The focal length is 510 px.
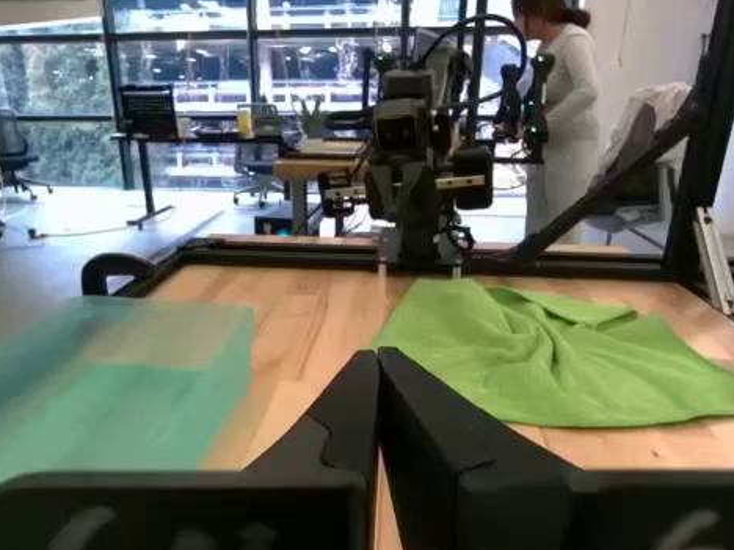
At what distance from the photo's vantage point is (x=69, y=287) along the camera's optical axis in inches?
112.78

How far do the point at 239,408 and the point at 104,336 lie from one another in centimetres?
17.2

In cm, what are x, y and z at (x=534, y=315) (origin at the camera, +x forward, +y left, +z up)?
(59.9, -19.0, -4.7)

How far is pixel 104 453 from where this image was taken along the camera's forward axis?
349mm

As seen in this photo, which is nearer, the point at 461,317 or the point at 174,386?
the point at 174,386

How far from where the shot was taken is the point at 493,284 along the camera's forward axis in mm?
729

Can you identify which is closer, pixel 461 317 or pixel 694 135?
pixel 461 317

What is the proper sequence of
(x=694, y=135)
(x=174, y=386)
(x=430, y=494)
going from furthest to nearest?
(x=694, y=135)
(x=174, y=386)
(x=430, y=494)

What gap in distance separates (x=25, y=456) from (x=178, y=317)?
0.555ft

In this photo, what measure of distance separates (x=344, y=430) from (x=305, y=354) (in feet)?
1.47

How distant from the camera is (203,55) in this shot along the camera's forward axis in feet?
12.89

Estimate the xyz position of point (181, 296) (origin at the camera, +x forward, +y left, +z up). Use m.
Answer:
(0.643, 0.243, -0.029)

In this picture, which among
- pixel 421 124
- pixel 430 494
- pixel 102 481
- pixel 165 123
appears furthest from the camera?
pixel 165 123

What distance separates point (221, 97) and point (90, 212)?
142.2 cm

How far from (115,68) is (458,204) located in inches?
169.72

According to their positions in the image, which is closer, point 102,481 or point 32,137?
point 102,481

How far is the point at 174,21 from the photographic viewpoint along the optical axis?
385.8cm

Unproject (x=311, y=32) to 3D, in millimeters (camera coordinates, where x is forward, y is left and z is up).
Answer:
(3886, 435, 1864)

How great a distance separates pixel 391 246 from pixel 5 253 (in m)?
3.79

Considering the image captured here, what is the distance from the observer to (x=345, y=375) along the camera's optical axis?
8.9 cm

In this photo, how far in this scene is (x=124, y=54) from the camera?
3.92m

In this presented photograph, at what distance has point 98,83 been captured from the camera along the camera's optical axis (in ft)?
13.11

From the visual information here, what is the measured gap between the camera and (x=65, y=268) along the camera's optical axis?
3.17 m
